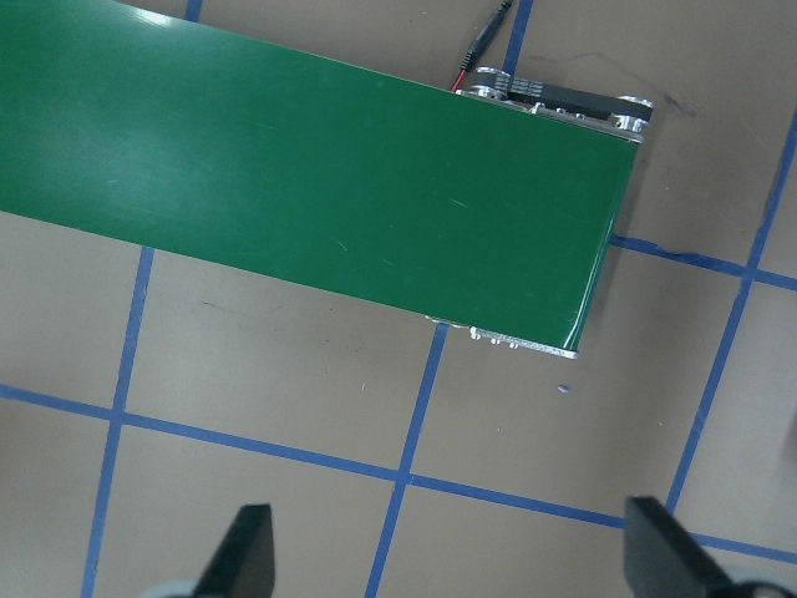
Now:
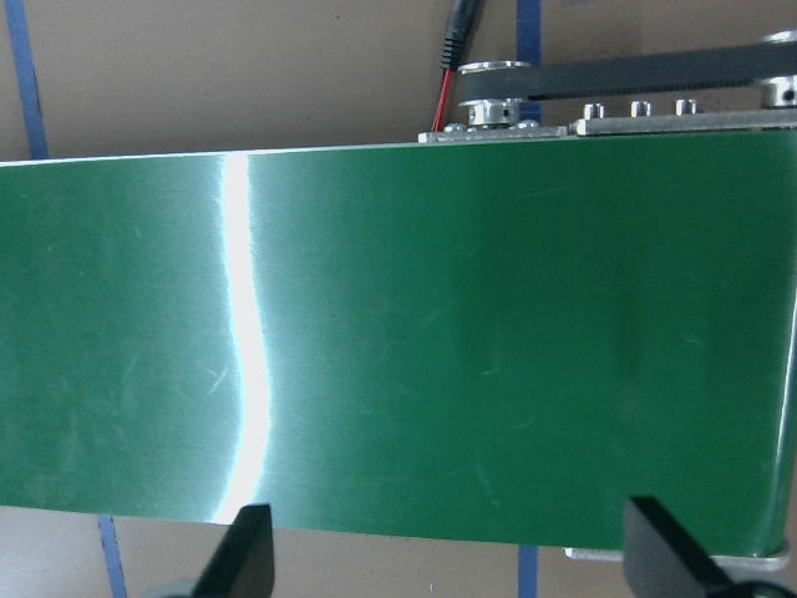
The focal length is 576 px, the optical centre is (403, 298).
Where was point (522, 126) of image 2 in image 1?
[506, 102]
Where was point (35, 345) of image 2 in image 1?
[191, 143]
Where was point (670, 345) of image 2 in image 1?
[549, 228]
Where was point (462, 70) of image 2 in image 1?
[478, 69]
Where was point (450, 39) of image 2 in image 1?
[470, 53]
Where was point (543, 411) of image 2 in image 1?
[481, 249]
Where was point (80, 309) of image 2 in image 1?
[231, 128]
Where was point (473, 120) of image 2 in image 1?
[479, 94]
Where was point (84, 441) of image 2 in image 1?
[202, 211]
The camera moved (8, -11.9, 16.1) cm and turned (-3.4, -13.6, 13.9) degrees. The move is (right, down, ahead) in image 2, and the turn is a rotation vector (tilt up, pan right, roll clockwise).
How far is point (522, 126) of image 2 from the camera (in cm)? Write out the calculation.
Same point in image 1: (506, 102)
Lens distortion: small
With the camera's turn undone = (506, 102) rotated by (3.4, 13.6, -13.9) degrees = (598, 11)
Parallax in y = 11 - 126 = -115 px
Pixels from centre = 11 - 298 = -287 px
Depth = (focal length * move down - pixels from centre * move ahead) / parallax = (576 * (-11.9) - (-287) * 16.1) / (-115) = (-6854.4 - (-4620.7)) / (-115) = -2233.7 / (-115) = 19.4 cm
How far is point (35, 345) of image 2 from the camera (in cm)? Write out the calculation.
Same point in image 1: (191, 143)
Lens distortion: small
With the camera's turn undone = (191, 143) rotated by (3.4, 13.6, -13.9) degrees = (300, 154)
Parallax in x = 300 - 35 = 265 px
Pixels from centre = 300 - 403 = -103 px
Depth = (focal length * move right - pixels from centre * move ahead) / parallax = (576 * 8 - (-103) * 16.1) / 265 = (4608 - (-1658.3)) / 265 = 6266.3 / 265 = 23.6 cm
